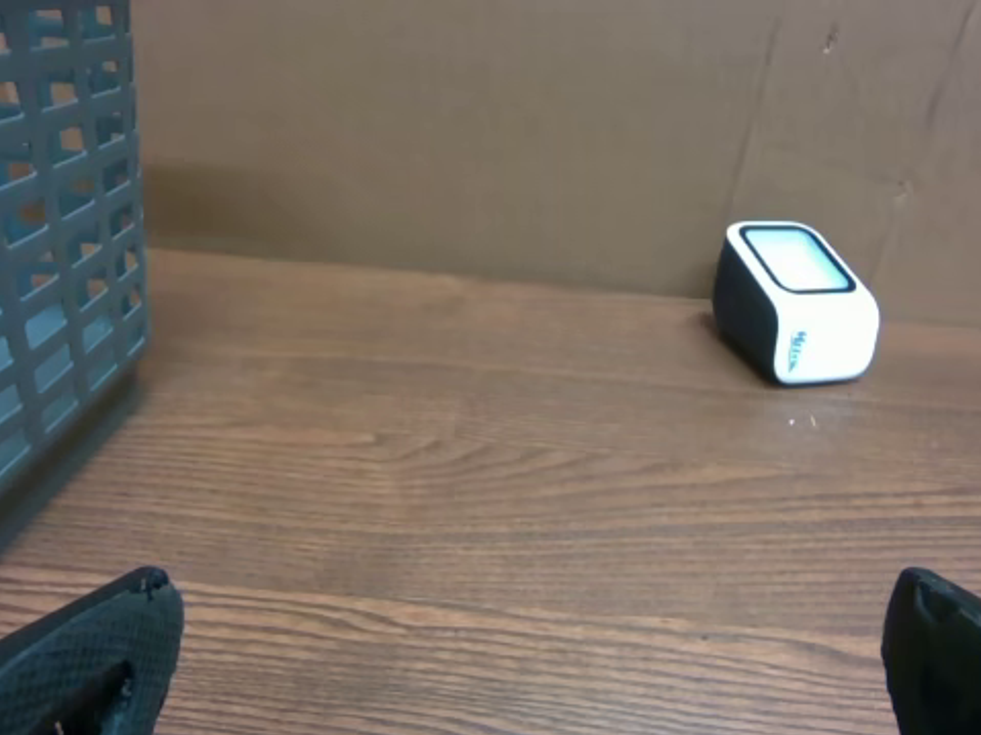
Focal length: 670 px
the basket at (3,177) camera range	26.1 centimeters
sideways move to the basket at (3,177)	Left: 20.6 centimeters
